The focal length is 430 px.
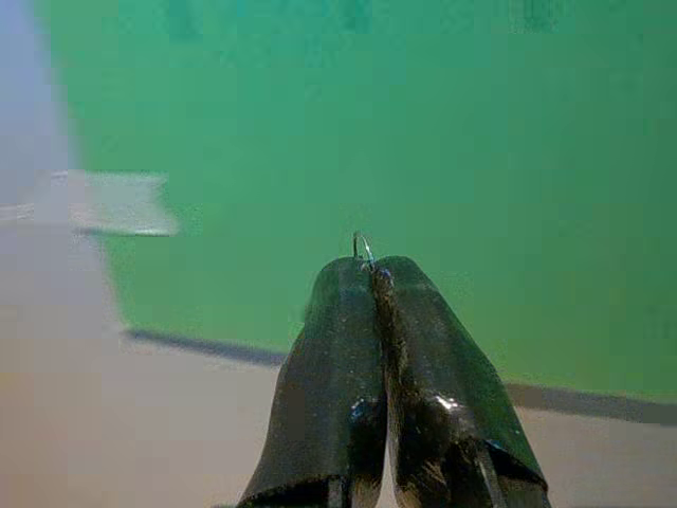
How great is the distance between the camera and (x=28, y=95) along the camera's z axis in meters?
0.274

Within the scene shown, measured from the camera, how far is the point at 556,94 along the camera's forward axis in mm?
210

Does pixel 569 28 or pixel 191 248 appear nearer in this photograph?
pixel 569 28

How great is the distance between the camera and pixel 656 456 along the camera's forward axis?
0.957ft

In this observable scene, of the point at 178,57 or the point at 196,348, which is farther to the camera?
the point at 196,348

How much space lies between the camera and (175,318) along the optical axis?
0.323m

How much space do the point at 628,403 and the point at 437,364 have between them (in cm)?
28.7

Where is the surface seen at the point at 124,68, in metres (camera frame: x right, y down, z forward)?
(-0.127, -0.106, 0.251)

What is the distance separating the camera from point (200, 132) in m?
0.257

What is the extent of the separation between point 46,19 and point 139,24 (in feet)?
0.201

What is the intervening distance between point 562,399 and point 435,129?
199mm

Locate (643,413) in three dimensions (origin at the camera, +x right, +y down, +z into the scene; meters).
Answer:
(0.197, 0.106, 0.277)

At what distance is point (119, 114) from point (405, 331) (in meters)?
0.264

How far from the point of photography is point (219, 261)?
29.3 cm

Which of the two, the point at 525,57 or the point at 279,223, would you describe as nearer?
the point at 525,57

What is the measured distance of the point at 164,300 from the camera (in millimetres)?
319

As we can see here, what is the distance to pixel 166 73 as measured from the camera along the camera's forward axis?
24.6 cm

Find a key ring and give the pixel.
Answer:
(362, 249)
